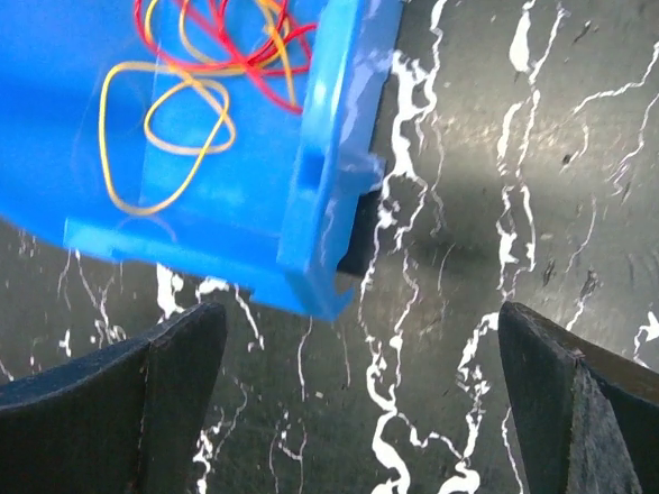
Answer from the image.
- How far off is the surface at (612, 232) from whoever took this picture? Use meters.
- 0.229 m
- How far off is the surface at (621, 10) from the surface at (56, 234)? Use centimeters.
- 28.6 cm
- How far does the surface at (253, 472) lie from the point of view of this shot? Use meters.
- 0.308 m
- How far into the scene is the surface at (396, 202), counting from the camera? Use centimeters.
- 25.8 cm
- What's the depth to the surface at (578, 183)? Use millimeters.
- 230 mm
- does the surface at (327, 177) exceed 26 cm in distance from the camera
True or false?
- false
